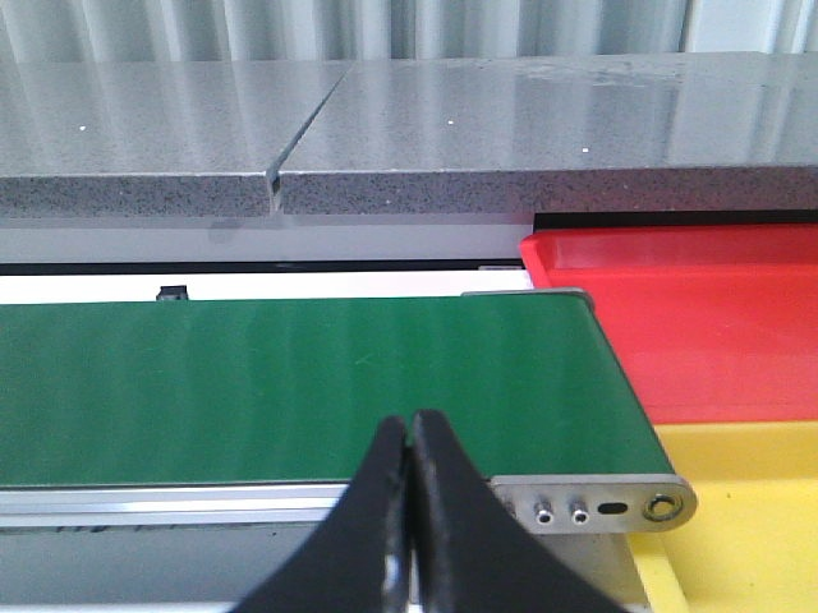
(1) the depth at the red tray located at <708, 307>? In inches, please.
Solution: 19.6 in
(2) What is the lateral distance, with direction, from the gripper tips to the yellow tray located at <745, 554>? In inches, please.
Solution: Right by 6.1 in
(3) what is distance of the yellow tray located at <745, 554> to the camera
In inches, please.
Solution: 11.7 in
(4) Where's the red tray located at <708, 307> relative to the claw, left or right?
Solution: Right
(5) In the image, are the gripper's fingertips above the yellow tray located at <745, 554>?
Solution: Yes
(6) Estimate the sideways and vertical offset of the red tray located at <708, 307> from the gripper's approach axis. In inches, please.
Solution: Right by 9.2 in / down by 4.5 in
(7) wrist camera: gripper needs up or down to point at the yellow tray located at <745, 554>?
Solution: Down
